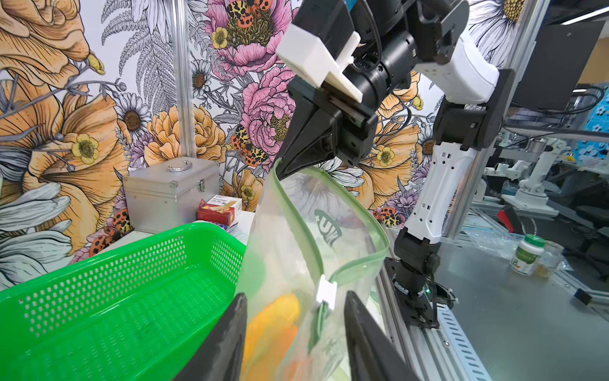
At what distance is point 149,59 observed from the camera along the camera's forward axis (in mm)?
638

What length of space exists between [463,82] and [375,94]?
207 mm

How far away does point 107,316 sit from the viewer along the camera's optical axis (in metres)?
0.392

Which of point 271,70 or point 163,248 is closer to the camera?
point 163,248

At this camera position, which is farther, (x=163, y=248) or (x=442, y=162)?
(x=163, y=248)

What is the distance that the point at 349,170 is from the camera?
793 millimetres

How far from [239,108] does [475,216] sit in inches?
45.53

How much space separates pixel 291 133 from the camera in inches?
9.12

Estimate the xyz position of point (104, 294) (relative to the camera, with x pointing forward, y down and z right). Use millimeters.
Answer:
(400, 193, -362)

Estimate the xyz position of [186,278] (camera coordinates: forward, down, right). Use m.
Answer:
(0.493, 0.204, -0.258)

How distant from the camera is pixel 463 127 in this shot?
15.85 inches

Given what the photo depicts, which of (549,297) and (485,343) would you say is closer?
(485,343)

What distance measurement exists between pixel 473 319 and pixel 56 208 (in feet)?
3.098

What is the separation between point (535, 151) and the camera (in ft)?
2.391

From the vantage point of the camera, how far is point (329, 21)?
146 mm

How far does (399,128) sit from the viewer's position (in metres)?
0.728

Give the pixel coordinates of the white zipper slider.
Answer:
(325, 292)

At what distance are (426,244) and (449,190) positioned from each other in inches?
4.58
